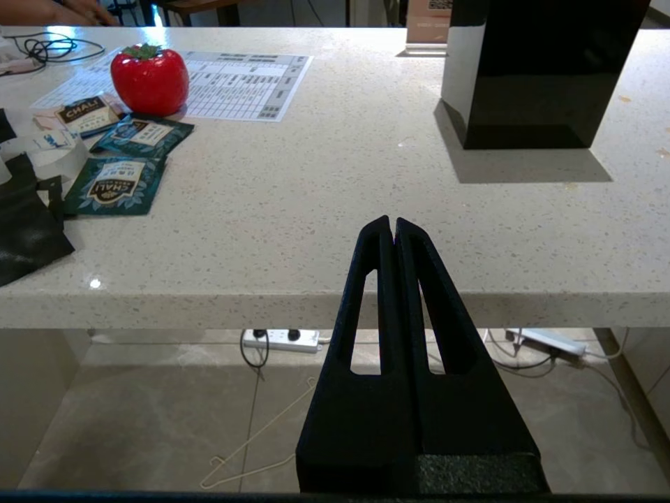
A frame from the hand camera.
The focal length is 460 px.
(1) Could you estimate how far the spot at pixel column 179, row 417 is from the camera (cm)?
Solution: Maybe 117.4 centimeters.
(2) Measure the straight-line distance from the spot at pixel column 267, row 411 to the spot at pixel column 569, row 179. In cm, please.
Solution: Best guess: 98.3 centimeters.
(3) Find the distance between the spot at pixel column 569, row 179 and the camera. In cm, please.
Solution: The depth is 41.7 centimeters.
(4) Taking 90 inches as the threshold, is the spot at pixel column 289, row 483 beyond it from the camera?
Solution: no
